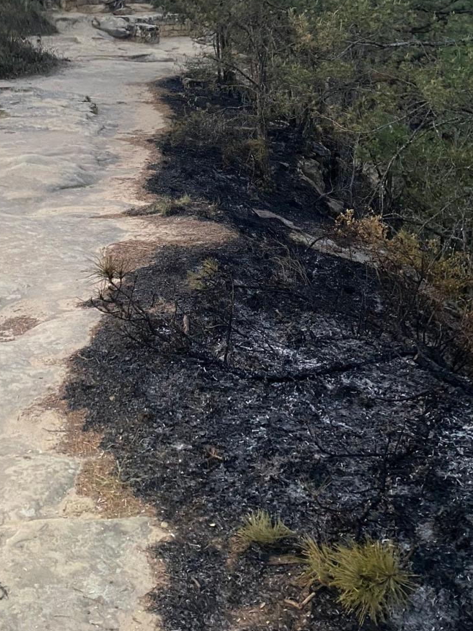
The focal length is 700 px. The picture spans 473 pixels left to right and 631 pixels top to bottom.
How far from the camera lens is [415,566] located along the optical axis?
3164mm

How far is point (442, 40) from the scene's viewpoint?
291 inches

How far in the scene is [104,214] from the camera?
7.88 metres

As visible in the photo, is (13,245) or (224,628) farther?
(13,245)

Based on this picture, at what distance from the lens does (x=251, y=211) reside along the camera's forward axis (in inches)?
343

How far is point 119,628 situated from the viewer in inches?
111

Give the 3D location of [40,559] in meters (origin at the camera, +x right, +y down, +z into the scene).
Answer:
(-0.83, 1.02, 3.07)

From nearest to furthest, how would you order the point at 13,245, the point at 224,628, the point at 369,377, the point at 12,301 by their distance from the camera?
the point at 224,628 → the point at 369,377 → the point at 12,301 → the point at 13,245

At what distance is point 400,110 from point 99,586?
7.34 metres

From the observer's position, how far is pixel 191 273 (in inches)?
234

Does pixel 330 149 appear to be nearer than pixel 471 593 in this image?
No

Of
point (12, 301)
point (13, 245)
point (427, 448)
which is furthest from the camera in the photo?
point (13, 245)

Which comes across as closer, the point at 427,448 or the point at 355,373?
the point at 427,448

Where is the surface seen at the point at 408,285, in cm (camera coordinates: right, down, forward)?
(147, -27, 597)

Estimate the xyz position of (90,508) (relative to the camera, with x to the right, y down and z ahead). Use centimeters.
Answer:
(-71, 93, 351)

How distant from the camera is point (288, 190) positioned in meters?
10.6

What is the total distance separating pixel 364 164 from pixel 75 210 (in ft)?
17.5

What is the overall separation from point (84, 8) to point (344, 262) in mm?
21722

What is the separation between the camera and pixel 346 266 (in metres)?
7.12

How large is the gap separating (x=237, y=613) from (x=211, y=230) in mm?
4893

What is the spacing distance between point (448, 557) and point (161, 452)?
62.2 inches

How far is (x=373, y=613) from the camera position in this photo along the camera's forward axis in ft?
9.46

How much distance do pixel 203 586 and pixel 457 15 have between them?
10.1m
